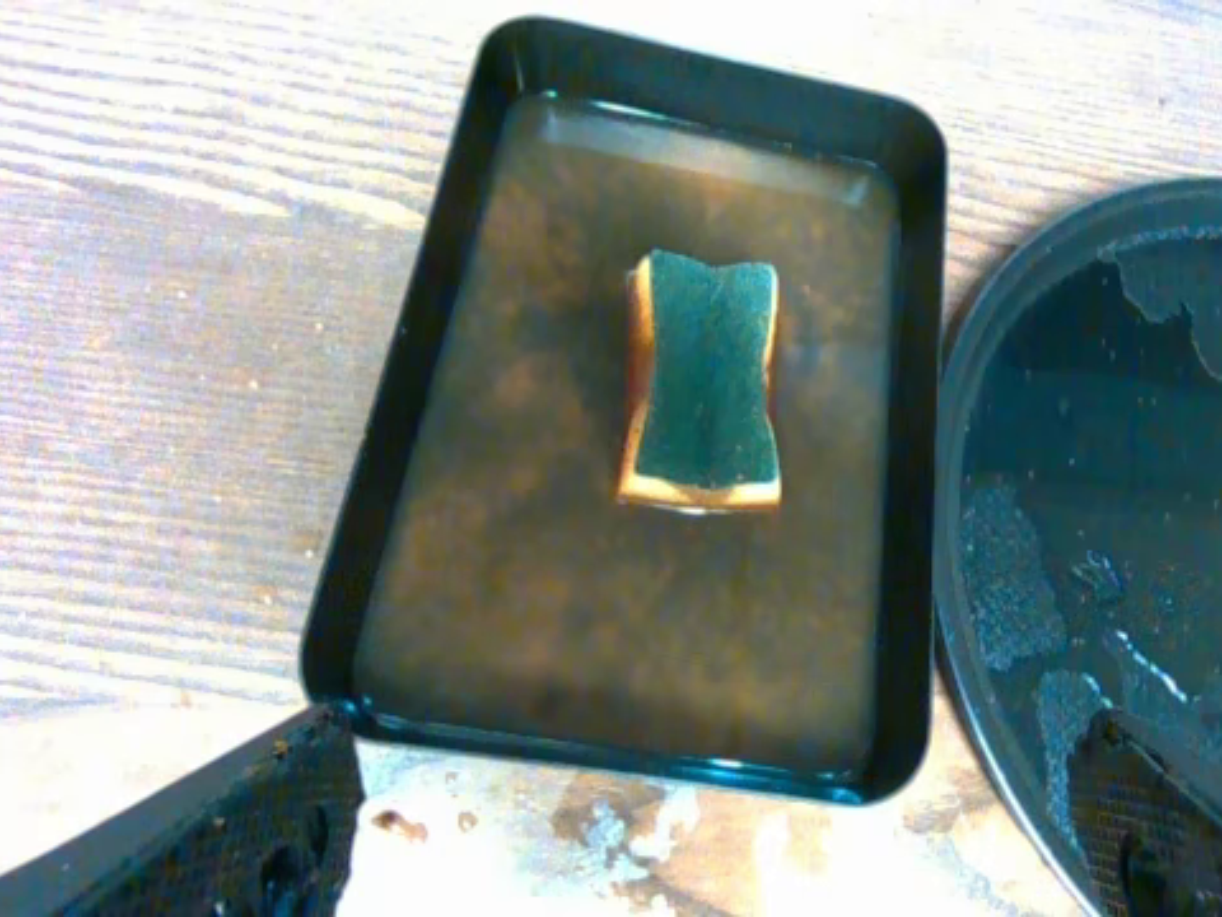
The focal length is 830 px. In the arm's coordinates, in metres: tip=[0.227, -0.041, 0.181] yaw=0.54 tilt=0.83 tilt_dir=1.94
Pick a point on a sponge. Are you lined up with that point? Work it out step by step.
Sponge: pixel (701, 441)
Going straight down, the gripper lands at: (606, 763)
Offset right in the picture ≈ 0.024 m
Offset up in the picture ≈ 0.102 m
Picture right, in the arm's axes = (cos(yaw), sin(yaw)) = (cos(0.54), sin(0.54)) = (0.858, 0.514)
Picture up, in the arm's axes = (-sin(yaw), cos(yaw)) = (-0.514, 0.858)
Move = offset right * picture right + offset up * picture up = 0.024 * (0.858, 0.514) + 0.102 * (-0.514, 0.858) = (-0.032, 0.100) m
Target = tip + move = (0.227, -0.041) + (-0.032, 0.100) = (0.195, 0.059) m
Length of the move = sqrt((-0.032)^2 + 0.100^2) = 0.105 m
Lined up (within 0.02 m)? 0.105 >= 0.02, so no
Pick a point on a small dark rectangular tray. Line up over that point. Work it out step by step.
Small dark rectangular tray: pixel (548, 59)
Going straight down, the gripper lands at: (606, 763)
Offset right in the picture ≈ -0.041 m
Offset up in the picture ≈ 0.261 m
Picture right, in the arm's axes = (cos(yaw), sin(yaw)) = (cos(0.54), sin(0.54)) = (0.858, 0.514)
Picture up, in the arm's axes = (-sin(yaw), cos(yaw)) = (-0.514, 0.858)
Move = offset right * picture right + offset up * picture up = -0.041 * (0.858, 0.514) + 0.261 * (-0.514, 0.858) = (-0.169, 0.203) m
Target = tip + move = (0.227, -0.041) + (-0.169, 0.203) = (0.058, 0.162) m
Length of the move = sqrt((-0.169)^2 + 0.203^2) = 0.264 m
Lined up to begin with (within 0.02 m)? 0.264 >= 0.02, so no
